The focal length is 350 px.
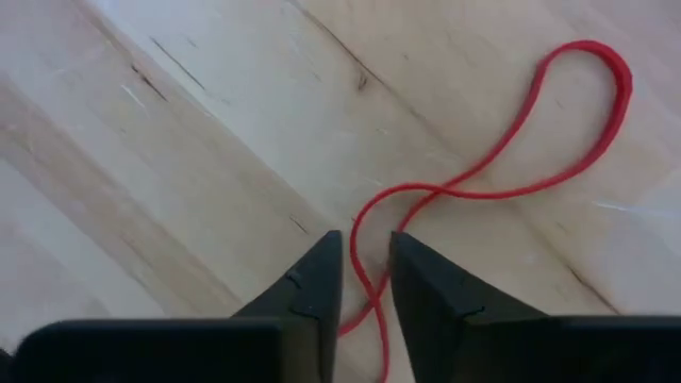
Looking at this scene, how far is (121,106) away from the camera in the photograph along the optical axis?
124mm

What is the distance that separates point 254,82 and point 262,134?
1.7 cm

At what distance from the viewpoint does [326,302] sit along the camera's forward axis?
2.50 inches

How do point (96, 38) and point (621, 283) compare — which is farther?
point (96, 38)

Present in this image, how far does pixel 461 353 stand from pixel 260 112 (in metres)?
0.090

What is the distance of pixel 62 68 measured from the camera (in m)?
0.126

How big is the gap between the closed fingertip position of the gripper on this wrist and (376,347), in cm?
3.5

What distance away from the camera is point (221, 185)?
0.394ft

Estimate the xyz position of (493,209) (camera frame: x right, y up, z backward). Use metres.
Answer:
(0.046, -0.005, -0.104)

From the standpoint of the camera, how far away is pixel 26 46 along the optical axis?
0.128 m

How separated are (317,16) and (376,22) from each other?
0.72 inches

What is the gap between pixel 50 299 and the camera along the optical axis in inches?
5.53

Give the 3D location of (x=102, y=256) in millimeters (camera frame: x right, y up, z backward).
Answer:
(-92, -26, -133)

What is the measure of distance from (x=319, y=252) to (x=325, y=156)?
36 mm

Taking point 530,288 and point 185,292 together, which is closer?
point 530,288

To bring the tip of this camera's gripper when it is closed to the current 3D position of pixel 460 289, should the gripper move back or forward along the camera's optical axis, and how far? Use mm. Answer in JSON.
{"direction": "back", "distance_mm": 40}

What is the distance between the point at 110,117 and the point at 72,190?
34mm

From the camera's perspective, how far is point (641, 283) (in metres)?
0.099

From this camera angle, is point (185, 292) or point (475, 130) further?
point (185, 292)

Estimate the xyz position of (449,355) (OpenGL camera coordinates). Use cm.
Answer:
(2.1, -3.1, -6.6)

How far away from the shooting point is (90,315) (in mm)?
138

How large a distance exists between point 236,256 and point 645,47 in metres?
0.137

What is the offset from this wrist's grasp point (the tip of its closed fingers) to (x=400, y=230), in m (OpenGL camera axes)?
(0.009, 0.006, -0.001)

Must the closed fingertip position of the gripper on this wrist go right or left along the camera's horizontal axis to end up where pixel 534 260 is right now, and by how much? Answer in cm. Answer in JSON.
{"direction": "right", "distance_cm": 4.8}

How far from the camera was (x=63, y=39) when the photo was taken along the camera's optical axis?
12.5cm
